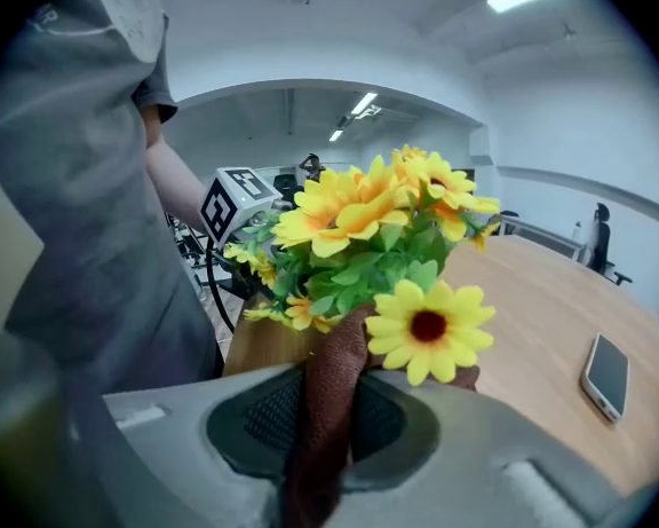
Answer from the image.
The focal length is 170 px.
What's the camera's distance to the point at 429,127? Answer: Somewhere near 3.07 m.
What's the camera's distance to the point at 352,116? Answer: Somewhere near 3.55 m.
What's the camera's distance to the point at 318,117? Answer: Somewhere near 4.47 m.
What's the camera's distance to the point at 322,123? Answer: Somewhere near 4.85 m.
What's the camera's distance to the point at 449,132? Answer: Somewhere near 2.65 m.
